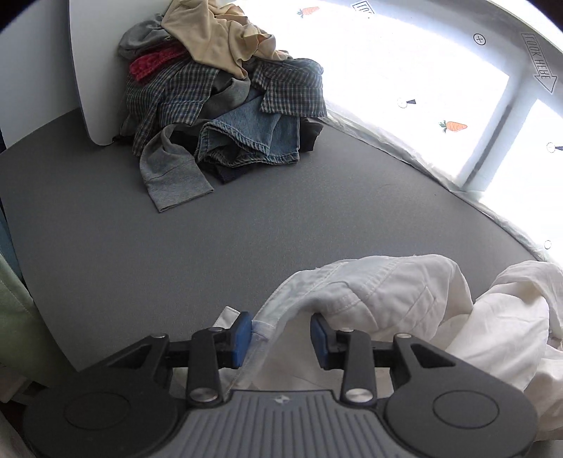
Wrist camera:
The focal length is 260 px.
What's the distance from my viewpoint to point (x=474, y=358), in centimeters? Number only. 18.3
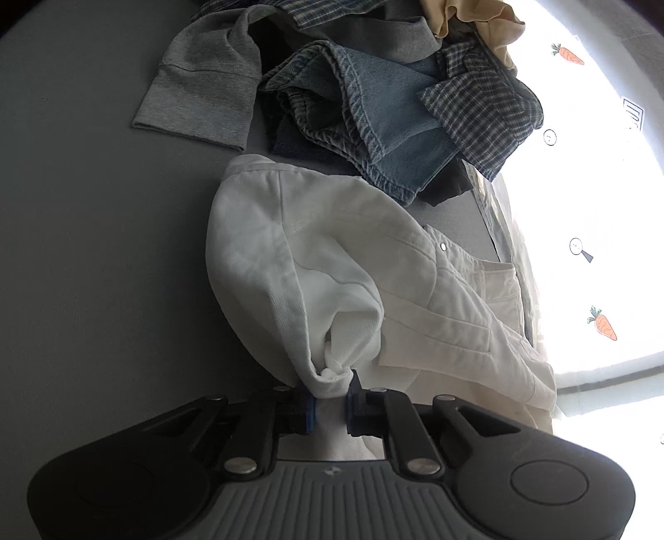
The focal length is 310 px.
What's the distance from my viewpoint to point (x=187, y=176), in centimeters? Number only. 18.8
